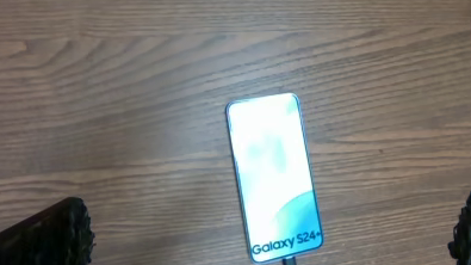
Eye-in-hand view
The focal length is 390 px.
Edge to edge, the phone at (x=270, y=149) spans 2.9 inches.
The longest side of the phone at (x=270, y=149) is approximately 6.2 inches.
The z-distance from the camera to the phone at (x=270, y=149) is 15.3 inches.
